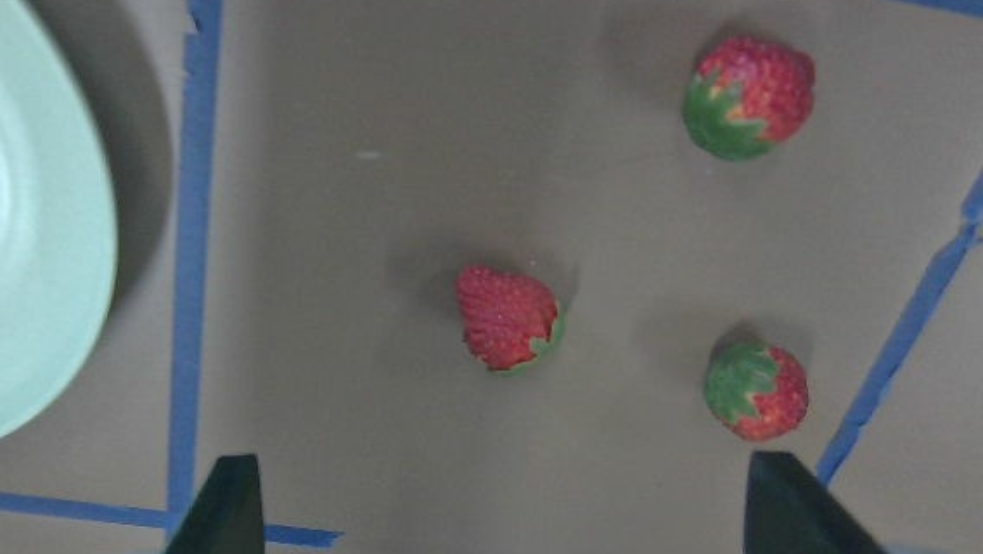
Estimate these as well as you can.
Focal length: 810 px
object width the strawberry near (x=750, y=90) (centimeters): 3.0
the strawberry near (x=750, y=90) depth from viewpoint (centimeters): 20.2
